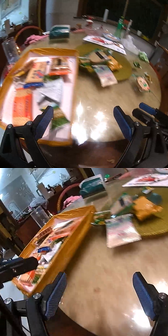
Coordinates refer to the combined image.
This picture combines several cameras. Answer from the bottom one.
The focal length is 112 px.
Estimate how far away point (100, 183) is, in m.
0.520
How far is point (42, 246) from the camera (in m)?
0.311
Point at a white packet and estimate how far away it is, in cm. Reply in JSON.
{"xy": [121, 231], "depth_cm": 22.8}
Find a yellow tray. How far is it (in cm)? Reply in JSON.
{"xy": [72, 237], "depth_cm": 25.7}
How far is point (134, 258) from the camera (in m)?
0.223
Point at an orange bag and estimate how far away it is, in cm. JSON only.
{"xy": [146, 208], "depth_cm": 24.2}
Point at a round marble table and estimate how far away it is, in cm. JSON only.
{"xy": [155, 264], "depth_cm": 19.1}
